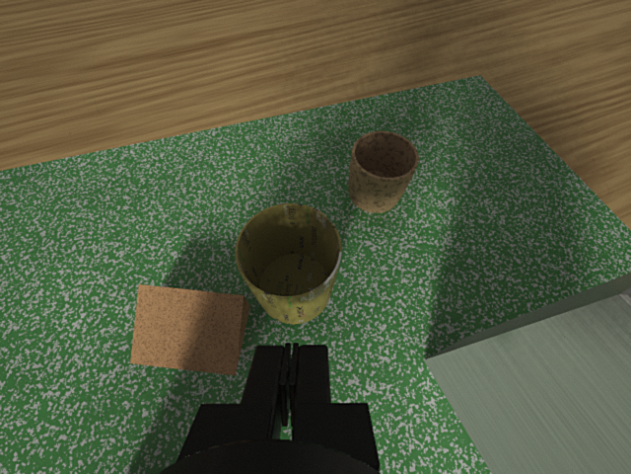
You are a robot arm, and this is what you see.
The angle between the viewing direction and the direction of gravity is 29°.
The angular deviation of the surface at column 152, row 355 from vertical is 62°.
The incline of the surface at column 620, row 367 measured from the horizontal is 90°.
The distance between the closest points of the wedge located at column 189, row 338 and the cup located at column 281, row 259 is 0.007 metres.
